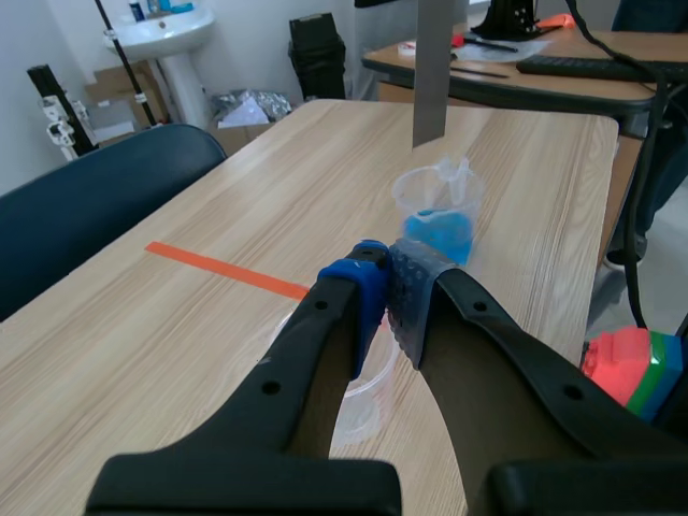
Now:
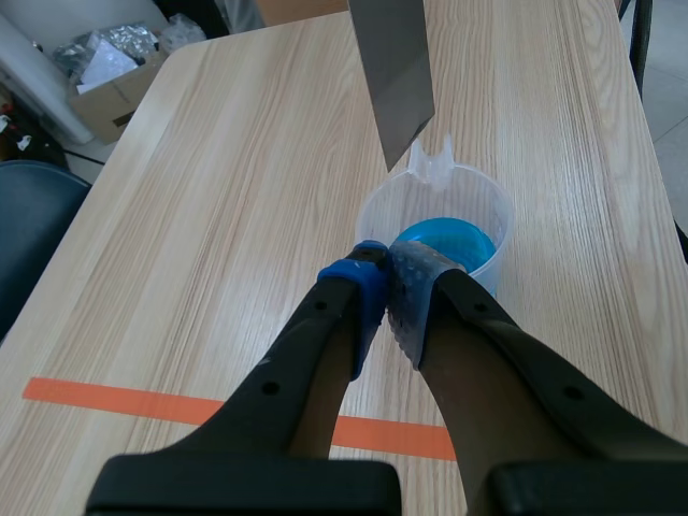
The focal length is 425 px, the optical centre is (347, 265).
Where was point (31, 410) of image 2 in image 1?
[147, 256]
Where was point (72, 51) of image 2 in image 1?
[226, 98]
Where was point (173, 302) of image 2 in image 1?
[260, 225]
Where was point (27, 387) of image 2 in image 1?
[149, 245]
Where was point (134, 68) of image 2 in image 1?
[265, 122]
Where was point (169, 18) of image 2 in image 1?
[305, 97]
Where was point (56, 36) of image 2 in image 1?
[220, 85]
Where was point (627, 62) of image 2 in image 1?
[609, 173]
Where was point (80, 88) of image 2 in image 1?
[219, 124]
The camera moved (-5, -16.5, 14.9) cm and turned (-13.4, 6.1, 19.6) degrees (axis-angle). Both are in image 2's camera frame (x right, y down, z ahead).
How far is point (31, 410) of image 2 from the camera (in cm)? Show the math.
In image 1: (147, 256)
Lens distortion: small
Without the rotation = (147, 256) rotated by (13.4, -6.1, -19.6) degrees = (78, 235)
Disparity in y = 235 - 410 = -175 px
Pixels from centre = 235 - 265 = -30 px
Depth = (focal length * move down - pixels from centre * move ahead) / disparity = (425 * (-16.5) - (-30) * 14.9) / (-175) = (-7012.5 - (-447)) / (-175) = -6565.5 / (-175) = 37.5 cm
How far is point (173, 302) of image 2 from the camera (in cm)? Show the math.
In image 1: (260, 225)
Lens distortion: small
Without the rotation = (260, 225) rotated by (13.4, -6.1, -19.6) degrees = (181, 163)
Disparity in y = 163 - 302 = -139 px
Pixels from centre = 163 - 265 = -102 px
Depth = (focal length * move down - pixels from centre * move ahead) / disparity = (425 * (-16.5) - (-102) * 14.9) / (-139) = (-7012.5 - (-1519.8)) / (-139) = -5492.7 / (-139) = 39.5 cm
